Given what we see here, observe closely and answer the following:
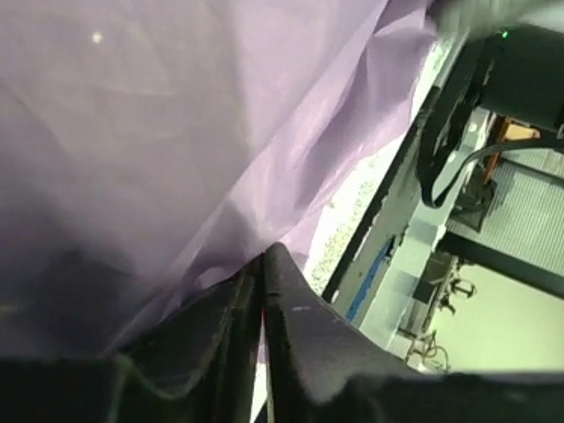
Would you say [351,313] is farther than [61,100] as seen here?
Yes

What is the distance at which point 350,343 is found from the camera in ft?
0.278

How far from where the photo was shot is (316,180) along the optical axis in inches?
6.14

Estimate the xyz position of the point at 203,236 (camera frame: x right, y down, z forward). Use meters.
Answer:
(-0.016, 0.005, 0.121)

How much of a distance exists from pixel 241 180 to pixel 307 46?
3.2 cm

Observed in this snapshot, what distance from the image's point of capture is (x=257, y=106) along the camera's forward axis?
11.9 cm

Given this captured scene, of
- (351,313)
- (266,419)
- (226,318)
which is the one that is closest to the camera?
(226,318)

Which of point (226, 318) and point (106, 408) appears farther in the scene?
point (226, 318)

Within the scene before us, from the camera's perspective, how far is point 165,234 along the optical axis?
0.108 m

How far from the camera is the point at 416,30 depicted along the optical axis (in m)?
0.159

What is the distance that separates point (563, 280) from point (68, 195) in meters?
4.767

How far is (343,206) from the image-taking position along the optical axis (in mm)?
232

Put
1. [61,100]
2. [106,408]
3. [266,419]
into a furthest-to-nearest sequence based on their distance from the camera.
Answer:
1. [266,419]
2. [61,100]
3. [106,408]

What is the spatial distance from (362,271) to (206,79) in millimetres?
244

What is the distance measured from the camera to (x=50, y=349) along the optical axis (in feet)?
0.315

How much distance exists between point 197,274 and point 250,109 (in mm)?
37

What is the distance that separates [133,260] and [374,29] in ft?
0.294

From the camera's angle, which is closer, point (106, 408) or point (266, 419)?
point (106, 408)

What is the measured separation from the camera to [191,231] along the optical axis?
116 mm

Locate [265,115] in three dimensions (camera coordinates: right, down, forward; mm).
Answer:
(-4, -20, 123)

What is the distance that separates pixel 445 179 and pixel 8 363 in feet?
1.183

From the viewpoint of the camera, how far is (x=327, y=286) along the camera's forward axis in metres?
0.274

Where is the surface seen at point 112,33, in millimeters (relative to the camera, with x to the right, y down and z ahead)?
(-23, -24, 78)
